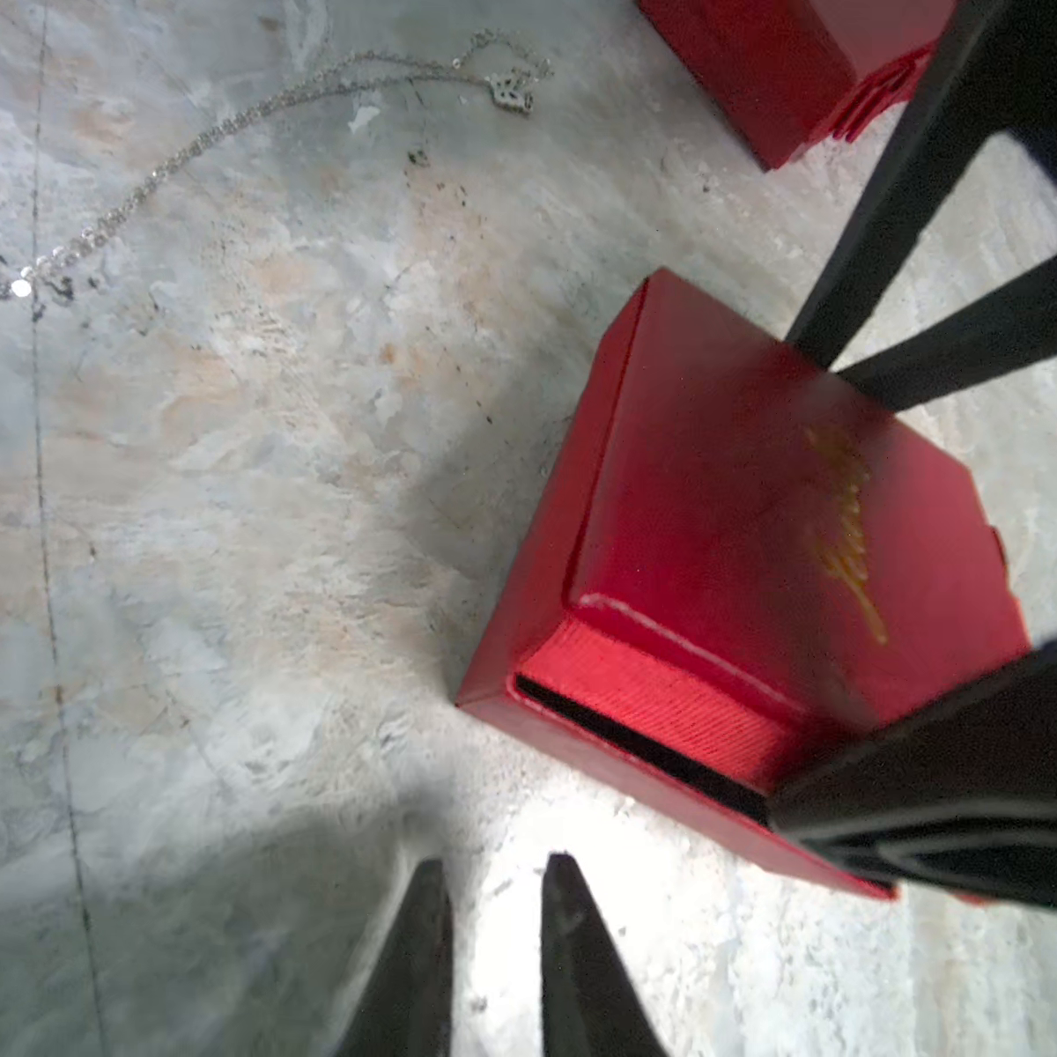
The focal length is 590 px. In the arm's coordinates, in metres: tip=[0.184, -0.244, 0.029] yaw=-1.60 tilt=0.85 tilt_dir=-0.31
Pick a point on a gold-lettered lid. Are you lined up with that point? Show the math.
Gold-lettered lid: at (741, 476)
Spot straight below the gripper: (461, 855)
Offset right in the picture ~ 0.038 m
Offset up in the picture ~ 0.060 m
Picture right, in the arm's axes = (cos(yaw), sin(yaw)) = (cos(-1.60), sin(-1.60)) = (-0.029, -1.000)
Picture up, in the arm's axes = (-sin(yaw), cos(yaw)) = (1.000, -0.029)
Move = offset right * picture right + offset up * picture up = 0.038 * (-0.029, -1.000) + 0.060 * (1.000, -0.029) = (0.059, -0.040) m
Target = tip + move = (0.184, -0.244) + (0.059, -0.040) = (0.243, -0.284) m
Length of the move = sqrt(0.059**2 + (-0.040)**2) = 0.071 m
Lined up (within 0.02 m)? 0.071 >= 0.02, so no
